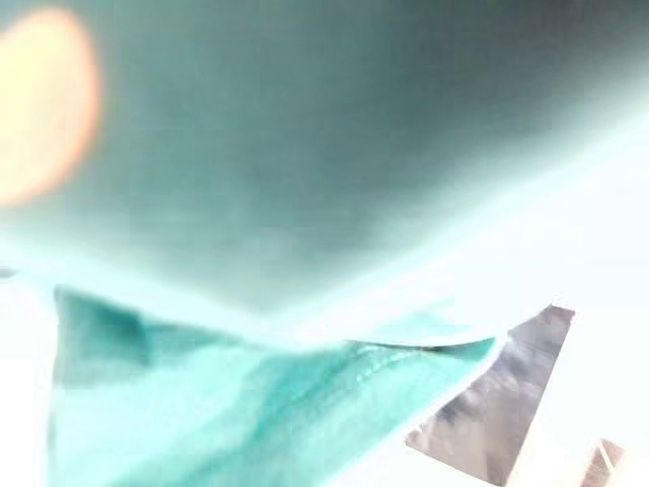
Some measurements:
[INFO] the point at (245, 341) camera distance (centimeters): 8
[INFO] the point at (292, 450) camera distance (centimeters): 7
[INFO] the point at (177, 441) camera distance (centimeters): 7
